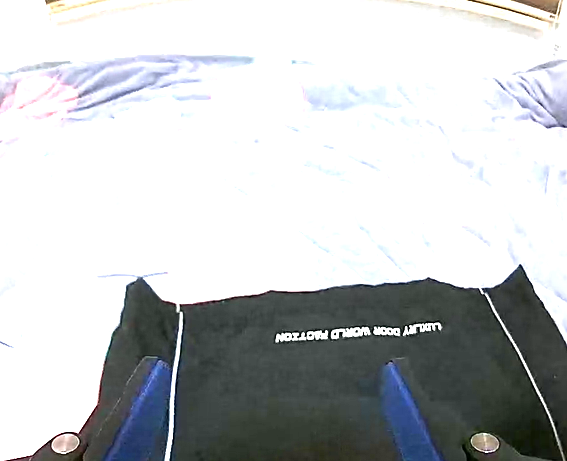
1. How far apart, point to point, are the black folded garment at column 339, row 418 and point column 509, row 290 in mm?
275
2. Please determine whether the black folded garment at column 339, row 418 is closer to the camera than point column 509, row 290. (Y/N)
Y
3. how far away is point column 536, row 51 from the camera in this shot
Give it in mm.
903
